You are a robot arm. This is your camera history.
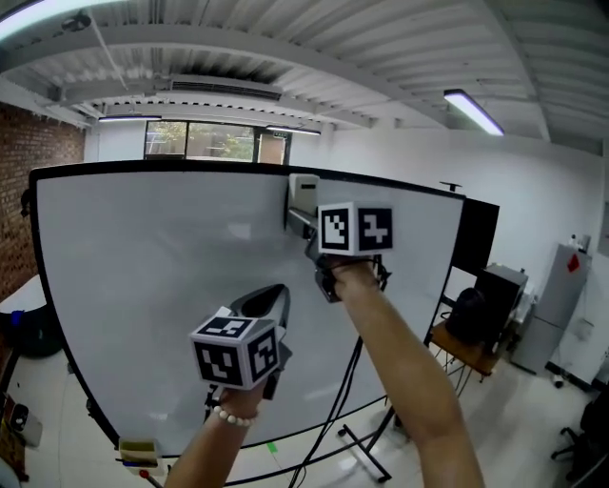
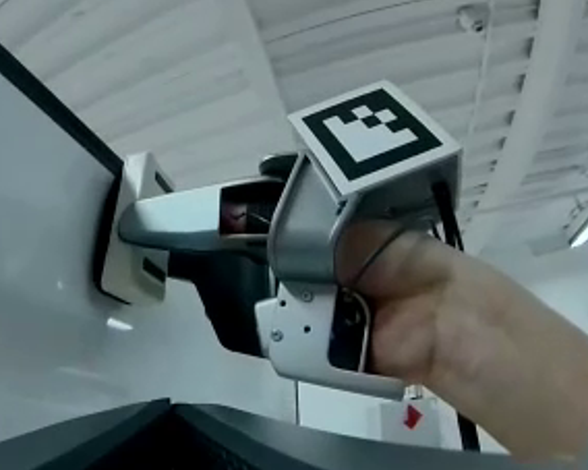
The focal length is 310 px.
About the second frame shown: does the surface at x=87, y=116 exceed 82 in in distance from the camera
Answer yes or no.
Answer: No.
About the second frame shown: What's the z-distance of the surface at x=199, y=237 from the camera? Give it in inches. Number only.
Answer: 6.4
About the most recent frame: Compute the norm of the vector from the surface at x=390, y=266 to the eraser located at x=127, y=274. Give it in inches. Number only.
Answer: 5.8
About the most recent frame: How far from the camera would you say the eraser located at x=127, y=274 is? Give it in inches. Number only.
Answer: 6.8
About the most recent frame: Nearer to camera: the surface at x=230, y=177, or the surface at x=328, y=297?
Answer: surface at x=328, y=297
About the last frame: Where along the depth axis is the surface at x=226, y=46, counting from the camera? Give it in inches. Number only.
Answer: 51.8
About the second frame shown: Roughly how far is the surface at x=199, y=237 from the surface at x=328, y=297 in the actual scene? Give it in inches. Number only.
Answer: 2.9
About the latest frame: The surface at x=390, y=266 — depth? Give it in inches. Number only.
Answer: 5.7
